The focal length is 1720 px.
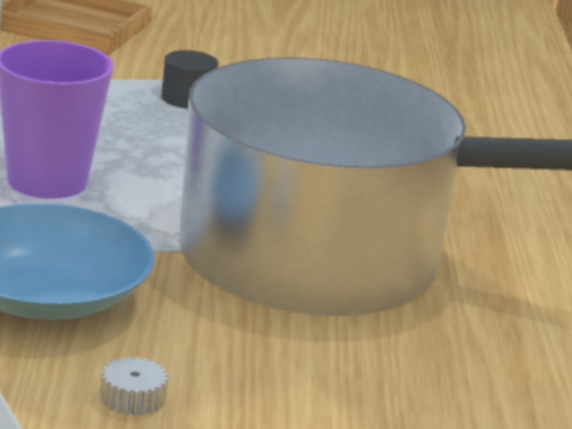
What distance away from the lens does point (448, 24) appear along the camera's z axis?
178.6 cm

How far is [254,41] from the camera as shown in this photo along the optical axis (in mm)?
1676

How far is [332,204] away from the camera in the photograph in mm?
1156

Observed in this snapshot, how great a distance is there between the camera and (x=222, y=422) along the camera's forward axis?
3.486 feet

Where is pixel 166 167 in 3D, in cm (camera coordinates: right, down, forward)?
(-9.7, -3.8, 138.5)

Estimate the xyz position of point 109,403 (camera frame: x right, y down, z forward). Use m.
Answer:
(-0.109, 0.116, 1.058)

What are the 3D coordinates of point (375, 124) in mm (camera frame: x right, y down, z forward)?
(69, -70, 1329)

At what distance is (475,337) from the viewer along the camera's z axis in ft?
3.925

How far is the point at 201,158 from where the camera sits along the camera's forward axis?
1196mm

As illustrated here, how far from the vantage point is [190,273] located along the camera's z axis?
1.230 m

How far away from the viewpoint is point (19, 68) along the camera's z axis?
132.2 centimetres

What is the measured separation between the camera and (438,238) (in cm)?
123.0

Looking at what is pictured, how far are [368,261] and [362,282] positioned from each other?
1.7 centimetres
